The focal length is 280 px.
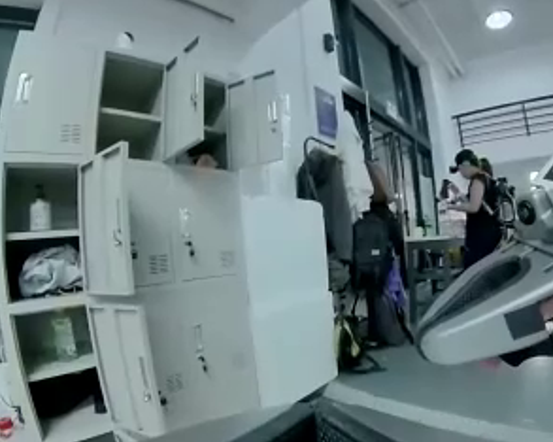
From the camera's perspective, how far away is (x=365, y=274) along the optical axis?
188.6 cm

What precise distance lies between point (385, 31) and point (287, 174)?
5.041 meters

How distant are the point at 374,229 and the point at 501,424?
4.508ft

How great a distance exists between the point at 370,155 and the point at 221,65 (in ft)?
7.897

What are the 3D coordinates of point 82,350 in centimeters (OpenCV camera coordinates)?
(-78.8, 48.1, 96.8)

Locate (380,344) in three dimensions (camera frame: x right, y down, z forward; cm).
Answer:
(78.0, 93.1, 193.0)

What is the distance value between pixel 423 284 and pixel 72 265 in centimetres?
285.6

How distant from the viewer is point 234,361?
1.191 meters

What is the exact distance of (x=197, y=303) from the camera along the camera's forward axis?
1131mm

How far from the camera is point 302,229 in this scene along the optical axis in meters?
1.525

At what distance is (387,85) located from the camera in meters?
4.663

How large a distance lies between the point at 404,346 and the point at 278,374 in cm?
110.7

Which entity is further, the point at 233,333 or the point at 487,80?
the point at 487,80

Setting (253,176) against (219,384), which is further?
(253,176)

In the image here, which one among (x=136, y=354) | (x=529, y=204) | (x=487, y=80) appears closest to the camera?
(x=529, y=204)

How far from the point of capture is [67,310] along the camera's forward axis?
0.930m

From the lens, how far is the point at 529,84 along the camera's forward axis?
4871 millimetres

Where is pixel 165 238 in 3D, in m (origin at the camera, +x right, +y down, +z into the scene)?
(-0.431, 0.062, 1.088)

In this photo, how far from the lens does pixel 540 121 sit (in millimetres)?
4757

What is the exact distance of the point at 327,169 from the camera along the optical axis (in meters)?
2.002

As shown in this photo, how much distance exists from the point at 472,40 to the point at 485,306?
775.3 centimetres

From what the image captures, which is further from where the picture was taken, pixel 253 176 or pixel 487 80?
pixel 487 80

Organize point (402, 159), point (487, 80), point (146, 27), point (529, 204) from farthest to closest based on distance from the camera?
point (487, 80)
point (402, 159)
point (146, 27)
point (529, 204)
